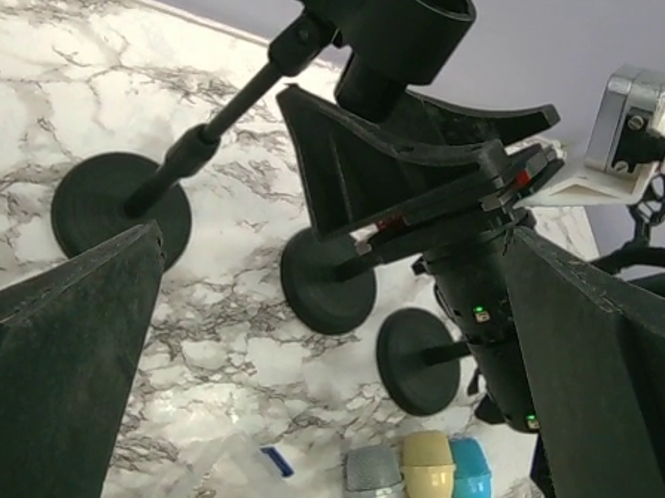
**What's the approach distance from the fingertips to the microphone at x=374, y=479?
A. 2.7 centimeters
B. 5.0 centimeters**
A

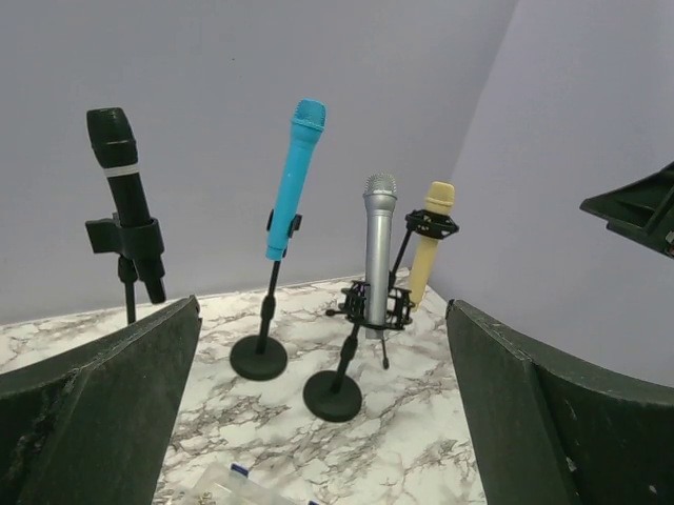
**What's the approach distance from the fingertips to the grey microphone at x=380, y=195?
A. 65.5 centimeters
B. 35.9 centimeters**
B

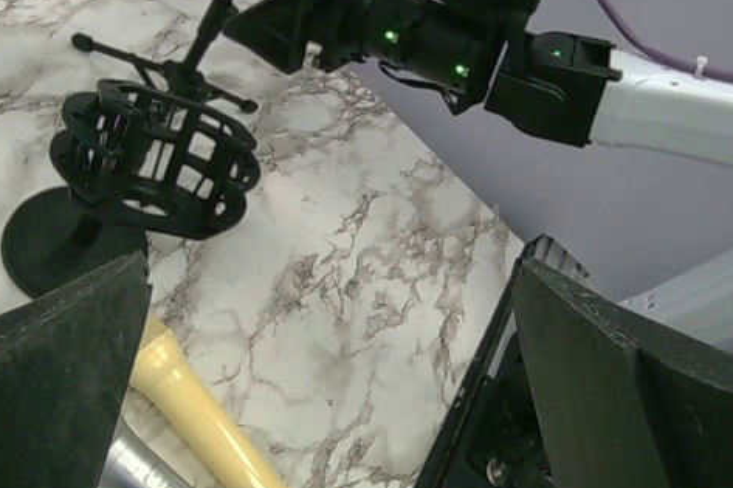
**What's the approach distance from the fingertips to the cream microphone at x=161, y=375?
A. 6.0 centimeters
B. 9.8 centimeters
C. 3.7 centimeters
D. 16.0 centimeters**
B

